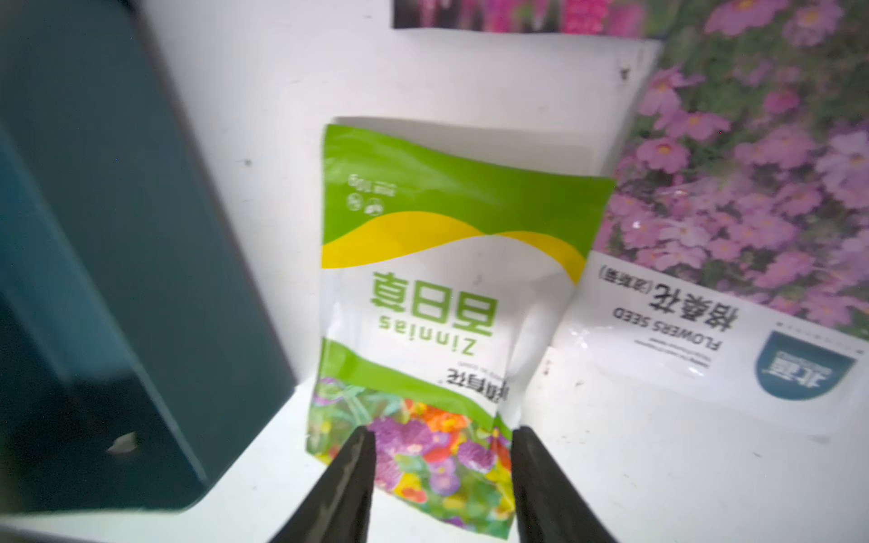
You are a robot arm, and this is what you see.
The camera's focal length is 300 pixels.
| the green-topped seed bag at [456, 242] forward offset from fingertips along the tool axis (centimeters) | 5.9 |
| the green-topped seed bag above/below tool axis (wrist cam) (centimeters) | 4.0 up |
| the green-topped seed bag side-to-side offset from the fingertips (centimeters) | 0.8 right |
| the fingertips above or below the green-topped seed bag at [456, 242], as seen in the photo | below |
